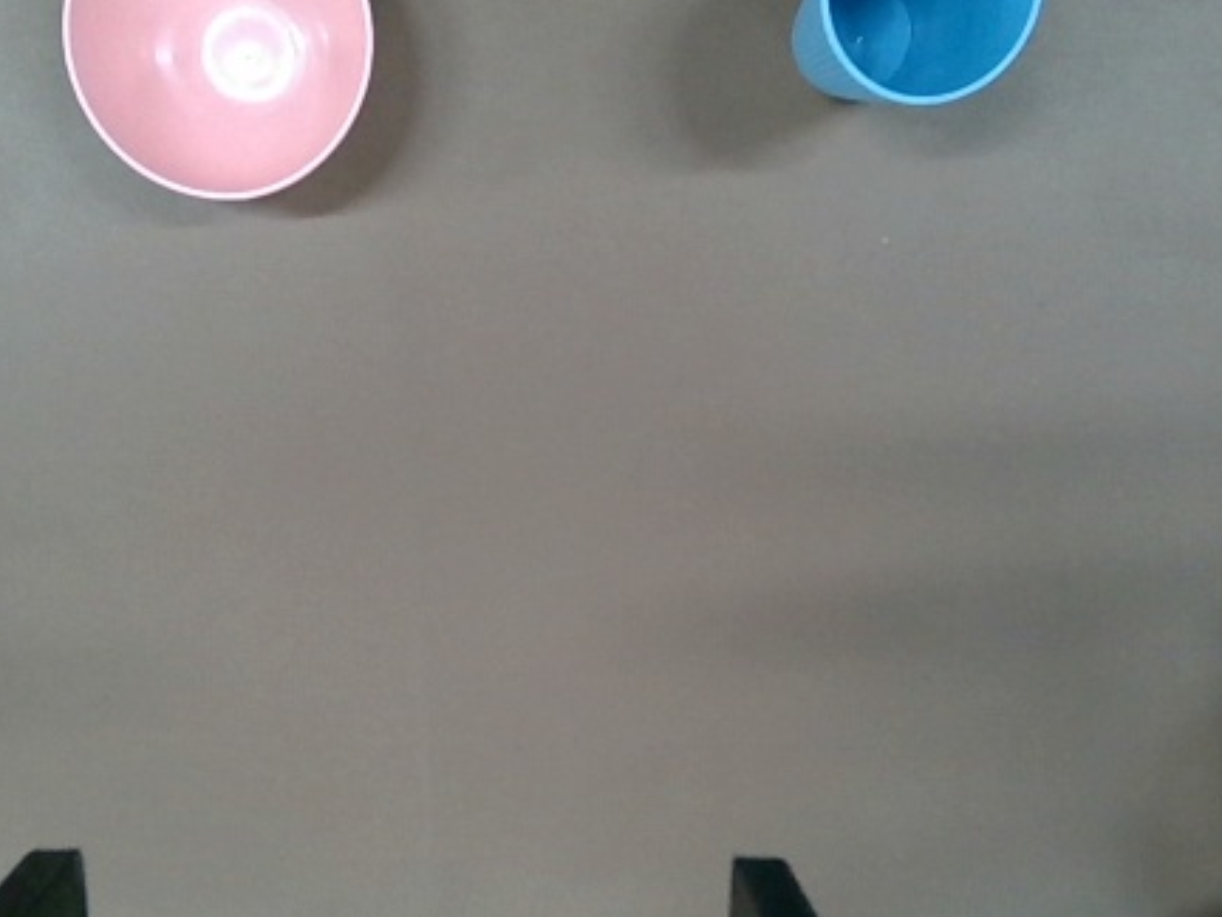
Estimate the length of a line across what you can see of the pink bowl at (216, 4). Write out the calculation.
True size ~ 13.5 cm
Opposite edges: (63, 33), (371, 33)
Apparent size = 371 - 63 = 308 px
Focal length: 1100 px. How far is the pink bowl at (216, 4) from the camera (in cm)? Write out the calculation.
Depth = focal length * true size / apparent size = 1100 * 13.5 / 308 = 48.2 cm
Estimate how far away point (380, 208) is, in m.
0.54
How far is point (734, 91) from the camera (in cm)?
51.6
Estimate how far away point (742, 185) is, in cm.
52.6
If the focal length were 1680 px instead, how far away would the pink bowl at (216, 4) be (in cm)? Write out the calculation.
Depth = focal length * true size / apparent size = 1680 * 13.5 / 308 = 73.6 cm
